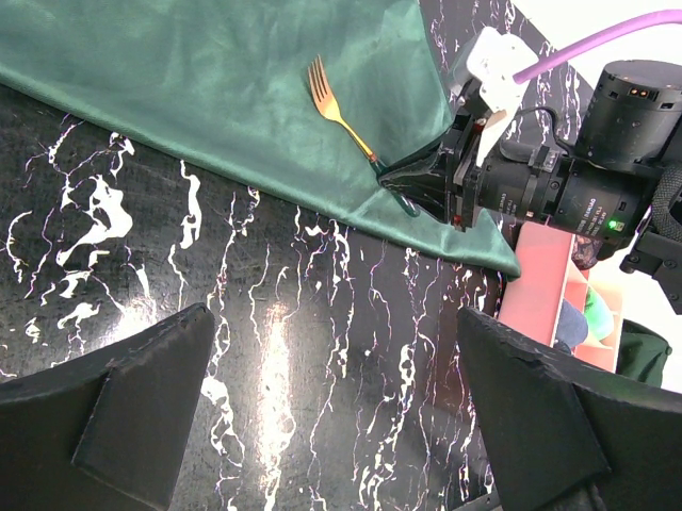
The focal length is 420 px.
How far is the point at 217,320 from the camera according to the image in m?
0.307

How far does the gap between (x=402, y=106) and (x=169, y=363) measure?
0.400 metres

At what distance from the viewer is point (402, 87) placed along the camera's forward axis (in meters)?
0.442

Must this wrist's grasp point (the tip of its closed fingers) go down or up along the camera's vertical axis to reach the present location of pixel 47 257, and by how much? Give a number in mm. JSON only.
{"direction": "up", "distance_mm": 21}

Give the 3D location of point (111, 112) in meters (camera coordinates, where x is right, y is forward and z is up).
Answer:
(-0.143, 0.255, 0.091)

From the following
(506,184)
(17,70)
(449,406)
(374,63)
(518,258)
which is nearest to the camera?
(17,70)

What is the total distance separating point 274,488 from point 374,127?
0.339 m

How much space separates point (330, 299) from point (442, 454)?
0.255 meters

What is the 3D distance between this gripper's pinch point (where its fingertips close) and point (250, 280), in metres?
0.189

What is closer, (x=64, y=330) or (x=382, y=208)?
(x=64, y=330)

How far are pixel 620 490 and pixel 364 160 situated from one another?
0.364 m

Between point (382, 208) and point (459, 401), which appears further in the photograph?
point (459, 401)

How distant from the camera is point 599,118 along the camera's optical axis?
276 mm

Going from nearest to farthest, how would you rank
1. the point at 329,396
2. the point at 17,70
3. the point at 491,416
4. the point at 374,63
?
the point at 491,416 → the point at 17,70 → the point at 329,396 → the point at 374,63

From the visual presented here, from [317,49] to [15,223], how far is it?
268mm

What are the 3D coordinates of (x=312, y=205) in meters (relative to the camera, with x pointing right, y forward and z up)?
(-0.026, 0.360, 0.046)

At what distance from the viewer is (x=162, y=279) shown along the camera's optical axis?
28.1 cm

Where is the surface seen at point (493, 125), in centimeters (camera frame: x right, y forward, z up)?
(10.0, 27.4, 8.9)

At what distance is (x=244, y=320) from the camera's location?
32.1 centimetres

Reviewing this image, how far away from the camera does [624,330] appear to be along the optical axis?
67.9cm

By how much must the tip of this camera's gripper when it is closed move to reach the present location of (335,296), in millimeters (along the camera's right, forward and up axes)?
(-5, 232, -15)

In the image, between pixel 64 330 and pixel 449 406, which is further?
pixel 449 406

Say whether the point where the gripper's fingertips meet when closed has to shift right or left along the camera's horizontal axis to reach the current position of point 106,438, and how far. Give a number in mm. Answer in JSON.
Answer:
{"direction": "left", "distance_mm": 43}

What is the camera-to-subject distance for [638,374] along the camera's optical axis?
0.639 metres

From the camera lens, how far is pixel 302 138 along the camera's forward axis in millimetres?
356

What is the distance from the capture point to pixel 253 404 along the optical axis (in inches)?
12.79

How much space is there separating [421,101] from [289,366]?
0.321 meters
